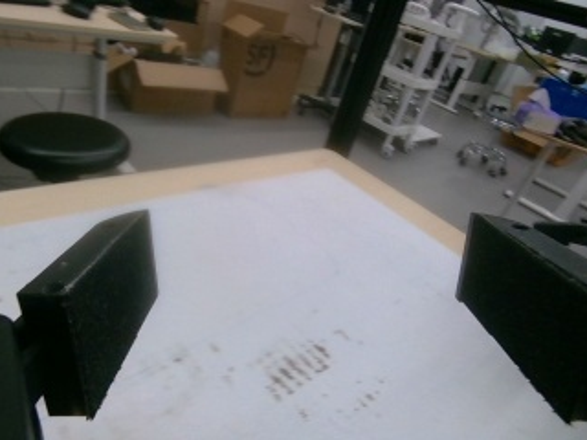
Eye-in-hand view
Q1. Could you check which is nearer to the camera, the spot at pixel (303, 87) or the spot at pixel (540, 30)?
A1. the spot at pixel (303, 87)

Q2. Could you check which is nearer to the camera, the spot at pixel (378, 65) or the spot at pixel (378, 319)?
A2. the spot at pixel (378, 319)

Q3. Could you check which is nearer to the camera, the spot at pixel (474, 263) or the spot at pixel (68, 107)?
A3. the spot at pixel (474, 263)

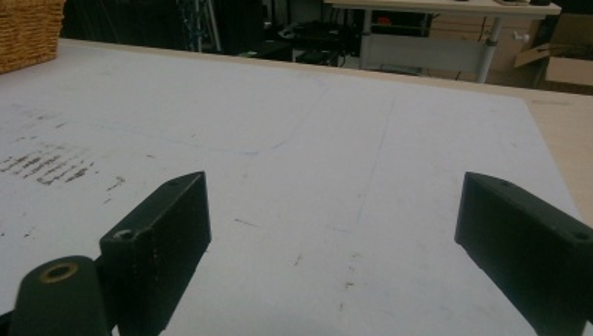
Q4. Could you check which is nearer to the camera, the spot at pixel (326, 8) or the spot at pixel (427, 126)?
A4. the spot at pixel (427, 126)

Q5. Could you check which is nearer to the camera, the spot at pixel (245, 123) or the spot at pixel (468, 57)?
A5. the spot at pixel (245, 123)

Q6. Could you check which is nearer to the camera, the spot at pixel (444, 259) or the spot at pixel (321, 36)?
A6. the spot at pixel (444, 259)

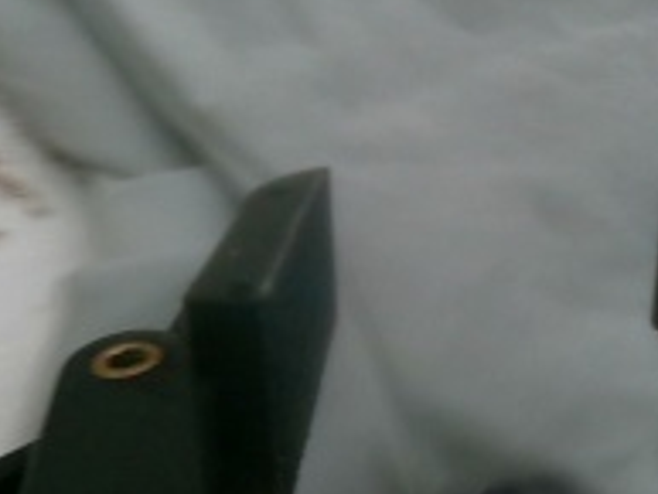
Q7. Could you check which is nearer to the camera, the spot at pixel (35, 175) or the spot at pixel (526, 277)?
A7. the spot at pixel (526, 277)

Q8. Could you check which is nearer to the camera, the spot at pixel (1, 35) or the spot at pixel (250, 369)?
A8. the spot at pixel (250, 369)

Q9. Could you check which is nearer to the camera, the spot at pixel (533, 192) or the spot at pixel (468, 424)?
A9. the spot at pixel (468, 424)

